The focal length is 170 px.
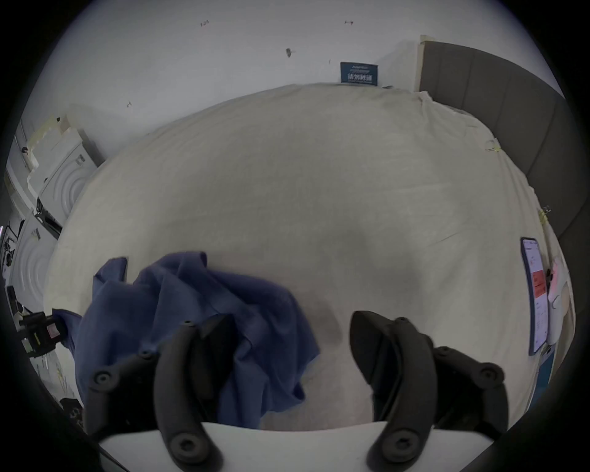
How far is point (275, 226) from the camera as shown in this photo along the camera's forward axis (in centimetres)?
16.1

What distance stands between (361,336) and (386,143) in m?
0.261

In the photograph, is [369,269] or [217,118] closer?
[369,269]

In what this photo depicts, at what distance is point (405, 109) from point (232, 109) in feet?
1.656

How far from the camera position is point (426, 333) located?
95 millimetres

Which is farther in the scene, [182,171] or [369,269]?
[182,171]

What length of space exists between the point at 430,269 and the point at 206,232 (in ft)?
0.714

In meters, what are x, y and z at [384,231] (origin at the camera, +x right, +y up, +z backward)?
(0.080, 0.004, -0.143)

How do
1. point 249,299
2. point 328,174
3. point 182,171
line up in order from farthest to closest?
1. point 182,171
2. point 328,174
3. point 249,299

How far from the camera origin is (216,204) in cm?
18.9

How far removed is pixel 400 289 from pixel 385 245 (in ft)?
0.132

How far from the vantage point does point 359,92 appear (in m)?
0.426

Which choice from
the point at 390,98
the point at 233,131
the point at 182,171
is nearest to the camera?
the point at 182,171

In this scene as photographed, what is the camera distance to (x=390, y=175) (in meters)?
0.179

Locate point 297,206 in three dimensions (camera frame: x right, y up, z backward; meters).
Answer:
(0.002, 0.030, -0.171)

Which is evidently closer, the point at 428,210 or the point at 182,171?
the point at 428,210

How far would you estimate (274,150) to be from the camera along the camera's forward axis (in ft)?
0.764

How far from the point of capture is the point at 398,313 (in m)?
0.108

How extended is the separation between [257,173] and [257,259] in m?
0.118

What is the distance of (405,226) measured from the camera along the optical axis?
142 mm

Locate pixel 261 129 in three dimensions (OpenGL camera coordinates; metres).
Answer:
(-0.063, 0.203, -0.287)

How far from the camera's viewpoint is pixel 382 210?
155mm

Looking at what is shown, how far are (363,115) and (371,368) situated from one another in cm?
39.3
